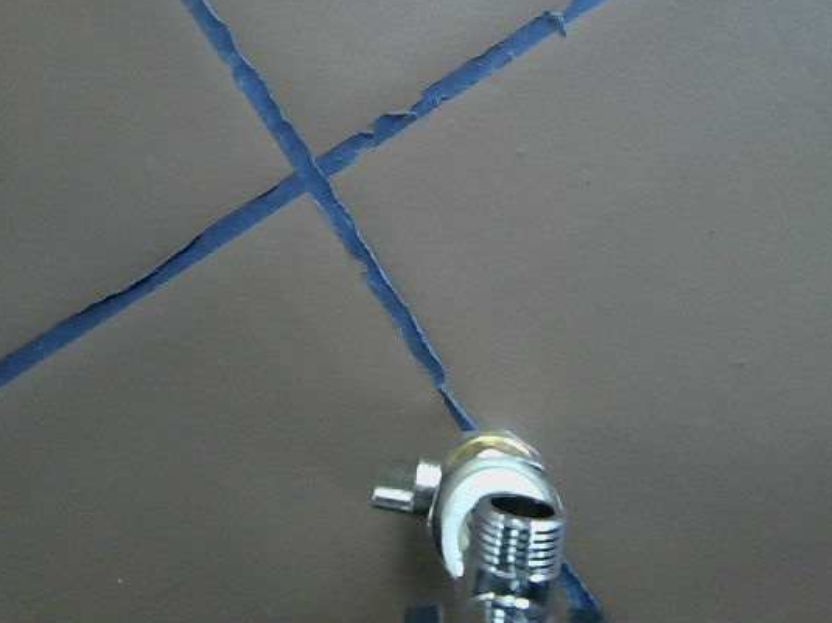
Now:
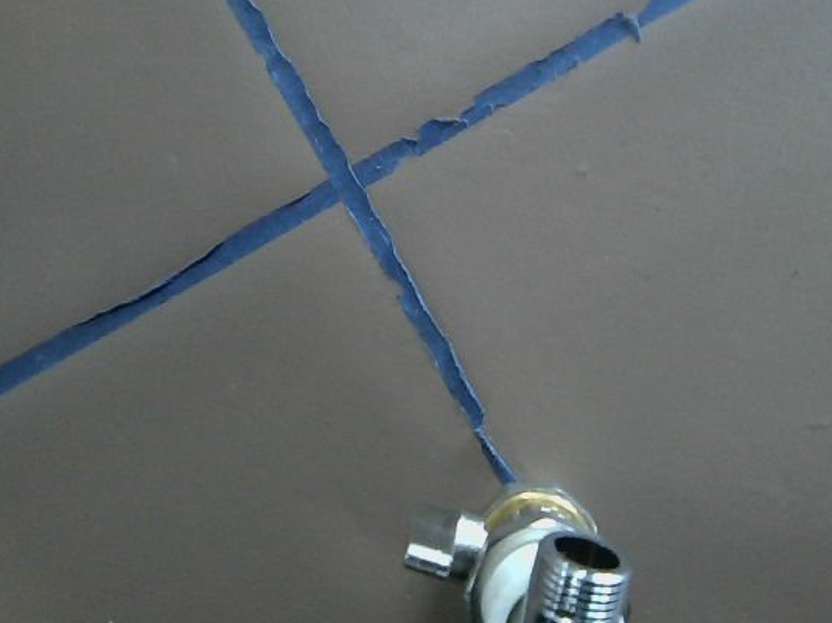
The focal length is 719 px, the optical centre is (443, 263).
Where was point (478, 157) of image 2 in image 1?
[428, 145]
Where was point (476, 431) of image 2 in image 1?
[439, 387]
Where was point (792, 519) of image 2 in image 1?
[719, 448]
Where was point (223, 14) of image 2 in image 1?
[191, 28]
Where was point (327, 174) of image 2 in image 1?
[293, 168]
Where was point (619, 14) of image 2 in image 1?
[547, 12]
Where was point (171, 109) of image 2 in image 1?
[149, 116]
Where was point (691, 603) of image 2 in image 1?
[635, 527]
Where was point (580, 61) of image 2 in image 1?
[514, 56]
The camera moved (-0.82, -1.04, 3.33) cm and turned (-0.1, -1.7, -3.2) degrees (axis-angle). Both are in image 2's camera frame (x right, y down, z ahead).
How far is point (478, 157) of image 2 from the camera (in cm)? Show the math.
In image 1: (428, 145)
Lens distortion: small
With the camera's turn undone = (428, 145) rotated by (0.1, 1.7, 3.2) degrees = (456, 144)
Shift in x = 456 - 478 = -22 px
Pixels from centre = 456 - 443 = 13 px
Depth = (focal length * move right - pixels from centre * move ahead) / shift = (719 * (-0.82) - 13 * 3.33) / (-22) = (-589.58 - 43.29) / (-22) = -632.87 / (-22) = 28.8 cm
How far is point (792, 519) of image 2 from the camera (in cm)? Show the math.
In image 1: (719, 448)
Lens distortion: small
With the camera's turn undone = (719, 448) rotated by (0.1, 1.7, 3.2) degrees = (733, 465)
Shift in x = 733 - 792 = -59 px
Pixels from centre = 733 - 443 = 290 px
Depth = (focal length * move right - pixels from centre * move ahead) / shift = (719 * (-0.82) - 290 * 3.33) / (-59) = (-589.58 - 965.7) / (-59) = -1555.28 / (-59) = 26.4 cm
